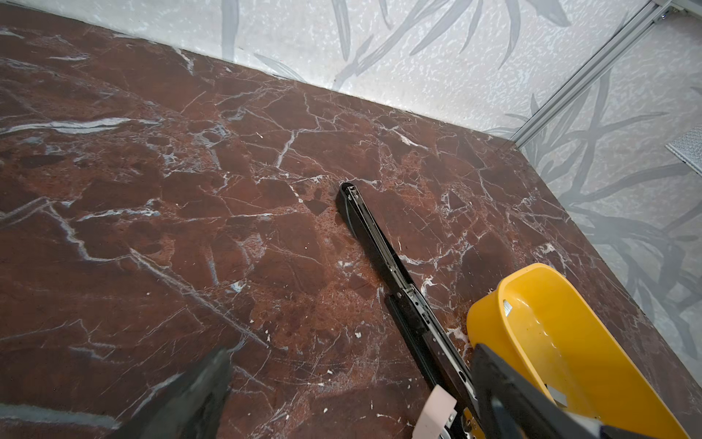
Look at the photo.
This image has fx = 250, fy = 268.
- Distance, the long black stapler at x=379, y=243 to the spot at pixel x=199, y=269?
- about 18.3 cm
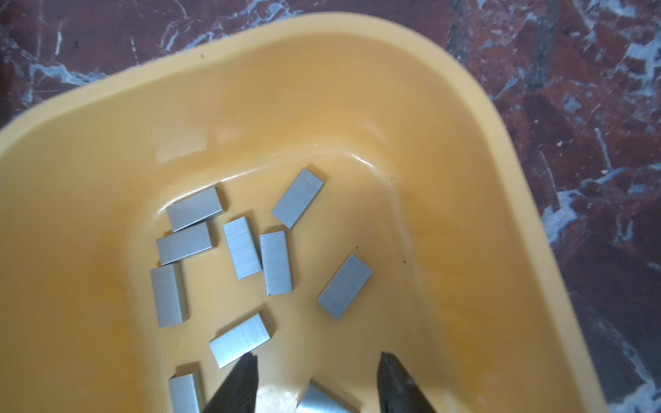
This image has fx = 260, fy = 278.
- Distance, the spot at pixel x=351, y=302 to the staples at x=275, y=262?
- about 4.1 cm
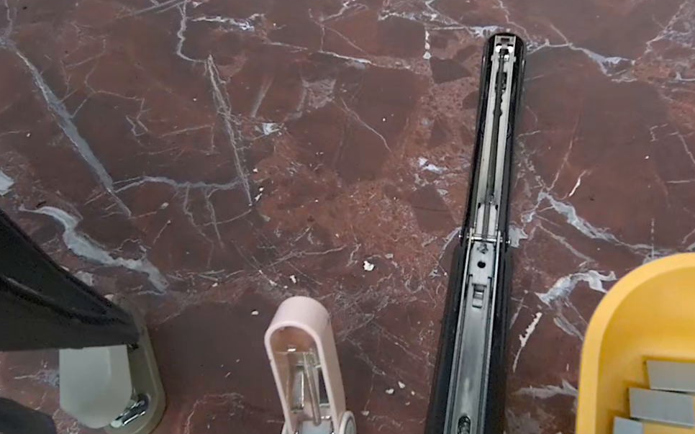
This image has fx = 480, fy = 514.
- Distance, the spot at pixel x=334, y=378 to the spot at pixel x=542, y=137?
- about 18.9 cm
